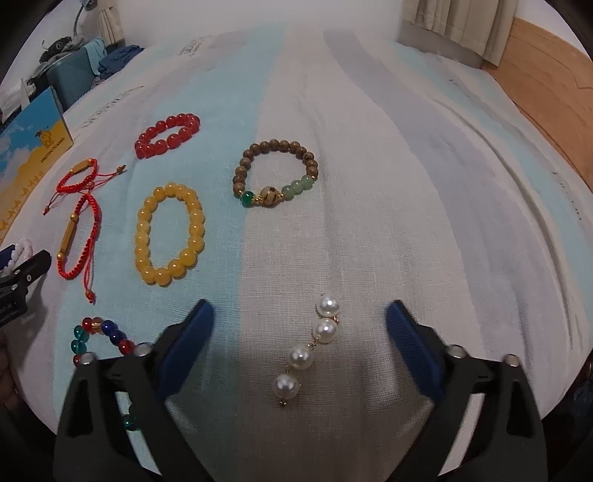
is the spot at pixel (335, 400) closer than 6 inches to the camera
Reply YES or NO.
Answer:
YES
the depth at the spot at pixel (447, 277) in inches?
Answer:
4.8 inches
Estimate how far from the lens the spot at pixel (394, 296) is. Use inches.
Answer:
4.5 inches
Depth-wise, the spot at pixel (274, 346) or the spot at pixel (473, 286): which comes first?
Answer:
the spot at pixel (274, 346)
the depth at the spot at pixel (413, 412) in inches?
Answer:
3.1 inches
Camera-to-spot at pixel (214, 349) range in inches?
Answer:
3.7 inches
